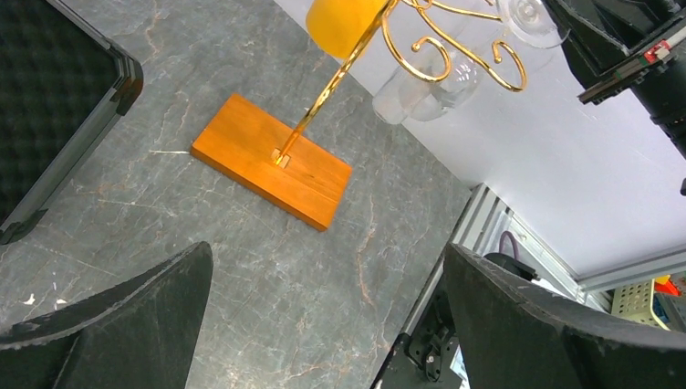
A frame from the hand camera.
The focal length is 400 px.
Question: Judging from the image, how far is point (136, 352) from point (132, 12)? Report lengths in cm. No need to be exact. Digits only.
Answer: 63

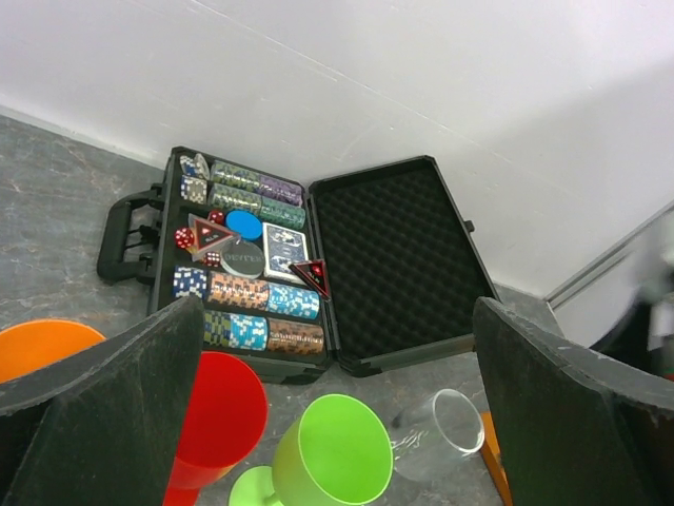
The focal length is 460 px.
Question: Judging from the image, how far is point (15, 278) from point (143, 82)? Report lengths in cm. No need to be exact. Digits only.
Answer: 31

